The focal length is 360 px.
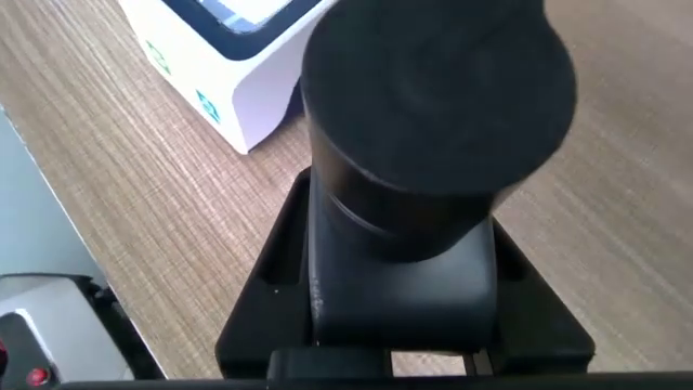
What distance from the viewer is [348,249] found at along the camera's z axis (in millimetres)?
69

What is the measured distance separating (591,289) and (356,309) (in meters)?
0.15

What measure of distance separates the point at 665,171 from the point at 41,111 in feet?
1.07

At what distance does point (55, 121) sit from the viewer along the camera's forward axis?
19.1 centimetres

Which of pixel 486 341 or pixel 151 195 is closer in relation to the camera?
pixel 486 341

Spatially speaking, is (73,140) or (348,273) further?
(73,140)

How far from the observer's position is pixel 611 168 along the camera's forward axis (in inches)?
6.84

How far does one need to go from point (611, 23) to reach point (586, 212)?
12.2cm

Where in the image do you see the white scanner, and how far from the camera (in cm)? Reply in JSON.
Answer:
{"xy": [234, 65], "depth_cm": 14.5}

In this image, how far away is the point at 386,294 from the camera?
2.65 inches

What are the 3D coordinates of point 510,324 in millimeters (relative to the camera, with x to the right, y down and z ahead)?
(35, 28, 73)

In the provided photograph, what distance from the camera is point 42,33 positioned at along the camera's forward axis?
0.694ft

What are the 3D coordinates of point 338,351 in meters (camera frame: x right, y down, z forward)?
(-0.001, 0.031, 0.067)

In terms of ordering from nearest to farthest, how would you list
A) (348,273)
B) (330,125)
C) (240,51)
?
1. (330,125)
2. (348,273)
3. (240,51)

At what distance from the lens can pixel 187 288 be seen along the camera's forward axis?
0.16 m

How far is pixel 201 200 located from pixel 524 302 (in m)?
0.15

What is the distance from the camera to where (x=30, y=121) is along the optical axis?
191 mm

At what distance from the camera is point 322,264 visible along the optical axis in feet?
0.23
